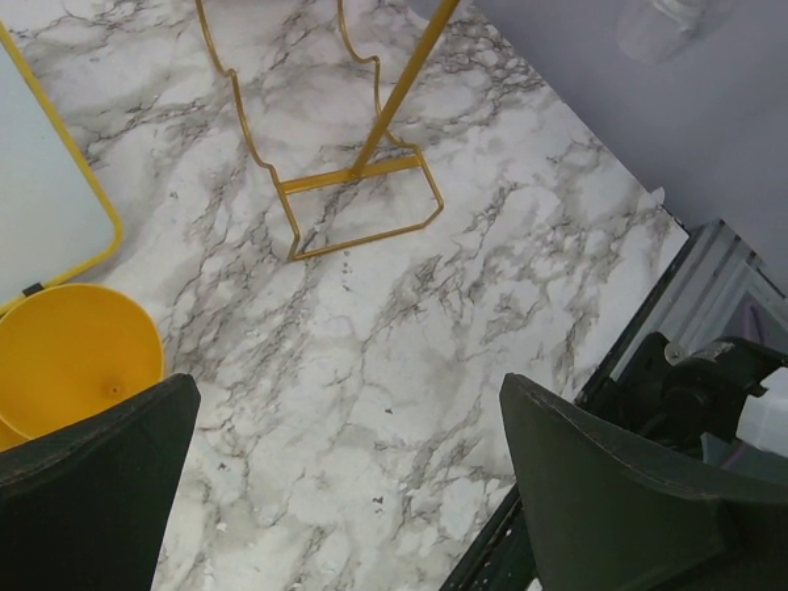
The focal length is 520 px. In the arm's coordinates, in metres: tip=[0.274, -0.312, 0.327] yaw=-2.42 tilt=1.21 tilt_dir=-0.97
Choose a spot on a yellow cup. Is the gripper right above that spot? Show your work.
Yellow cup: pixel (76, 348)
Spot straight below the gripper: (248, 454)
Error right in the image ~ -0.119 m
Error up in the image ~ 0.054 m
Image right, in the arm's axes = (cos(yaw), sin(yaw)) = (cos(-2.42), sin(-2.42)) = (-0.751, -0.661)
Image up, in the arm's axes = (-sin(yaw), cos(yaw)) = (0.661, -0.751)
Move = error right * image right + error up * image up = -0.119 * (-0.751, -0.661) + 0.054 * (0.661, -0.751) = (0.125, 0.038) m
New position = tip + move = (0.274, -0.312) + (0.125, 0.038) = (0.399, -0.274) m
Distance to move = sqrt(0.125**2 + 0.038**2) = 0.131 m
Lined up (within 0.02 m)? 0.131 >= 0.02, so no
